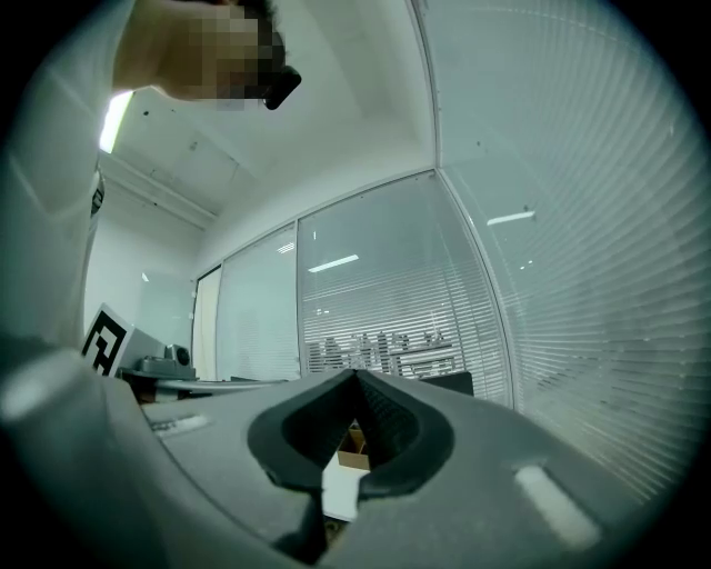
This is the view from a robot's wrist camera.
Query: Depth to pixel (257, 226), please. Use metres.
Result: Pixel (257, 226) sits about 1.559 m away.
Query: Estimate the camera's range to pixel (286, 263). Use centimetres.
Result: Depth: 128.2 cm.
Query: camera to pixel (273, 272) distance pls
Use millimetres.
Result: Its depth is about 1315 mm.
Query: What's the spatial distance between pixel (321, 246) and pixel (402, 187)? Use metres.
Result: 0.699 m or so.
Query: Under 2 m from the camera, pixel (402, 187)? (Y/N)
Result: Y.
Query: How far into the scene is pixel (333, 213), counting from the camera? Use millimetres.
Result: 1197 mm from the camera.
